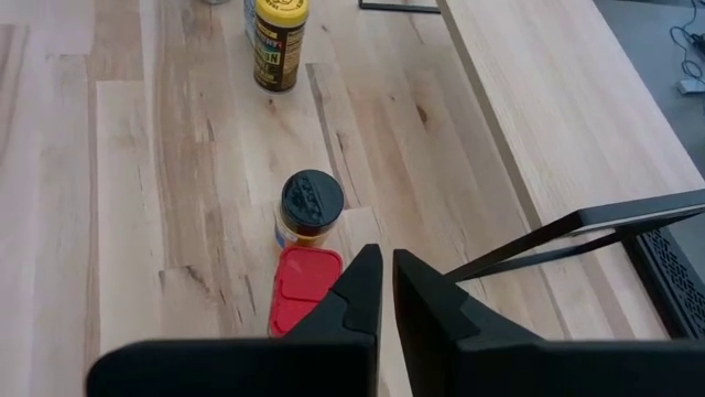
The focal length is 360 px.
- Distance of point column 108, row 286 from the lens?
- About 11.7 inches.
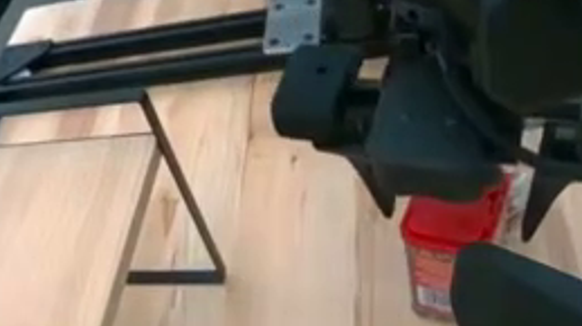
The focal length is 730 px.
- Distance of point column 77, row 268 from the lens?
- About 14.2 inches.
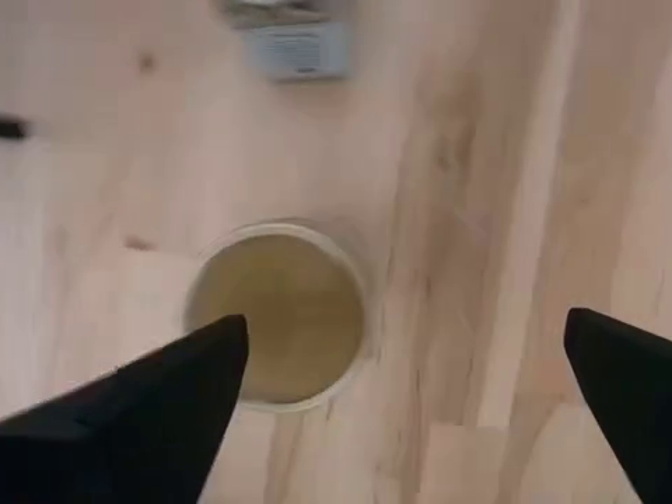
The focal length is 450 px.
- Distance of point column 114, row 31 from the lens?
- About 9.4 inches.
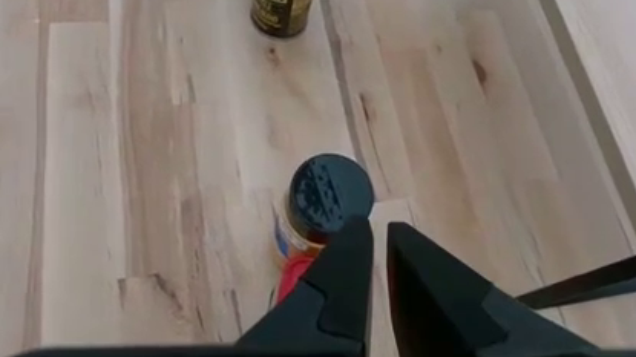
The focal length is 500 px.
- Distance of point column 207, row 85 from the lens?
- About 15.6 inches.
